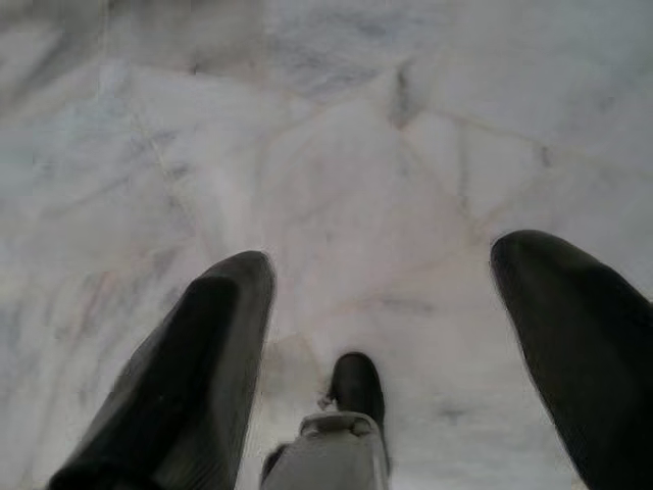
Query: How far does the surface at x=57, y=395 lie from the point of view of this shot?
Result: 0.687 m
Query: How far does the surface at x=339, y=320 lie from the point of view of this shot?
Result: 0.647 m
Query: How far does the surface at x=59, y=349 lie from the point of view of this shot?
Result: 0.696 m
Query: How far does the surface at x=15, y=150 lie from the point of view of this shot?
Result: 0.816 m
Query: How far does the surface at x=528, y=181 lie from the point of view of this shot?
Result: 0.638 m
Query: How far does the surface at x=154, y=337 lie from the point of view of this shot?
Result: 0.064 m
